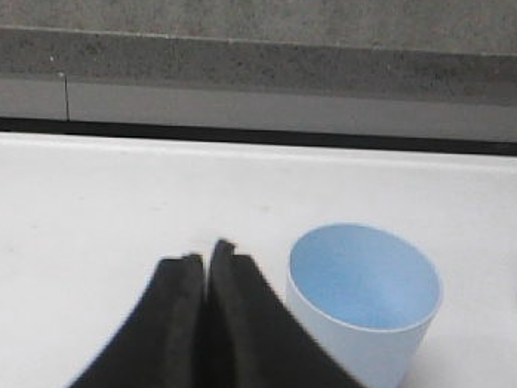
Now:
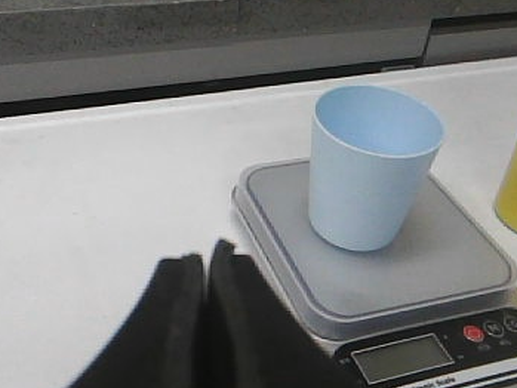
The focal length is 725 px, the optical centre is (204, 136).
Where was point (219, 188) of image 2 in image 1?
[509, 264]
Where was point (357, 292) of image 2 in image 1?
out of view
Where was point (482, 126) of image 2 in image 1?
out of view
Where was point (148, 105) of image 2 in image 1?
[429, 159]
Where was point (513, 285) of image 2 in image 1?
out of view
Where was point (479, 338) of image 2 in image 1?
out of view
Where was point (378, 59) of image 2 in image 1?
out of view
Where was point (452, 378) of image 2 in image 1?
out of view
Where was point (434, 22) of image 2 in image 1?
out of view
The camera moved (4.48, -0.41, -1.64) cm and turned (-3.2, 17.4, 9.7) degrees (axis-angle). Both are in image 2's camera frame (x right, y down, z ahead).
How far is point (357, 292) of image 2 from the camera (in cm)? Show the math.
Same point in image 1: out of view, so can't triangulate
Estimated depth ≈ 42.3 cm
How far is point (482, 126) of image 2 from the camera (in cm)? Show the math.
Same point in image 1: out of view, so can't triangulate
Estimated depth ≈ 65.0 cm
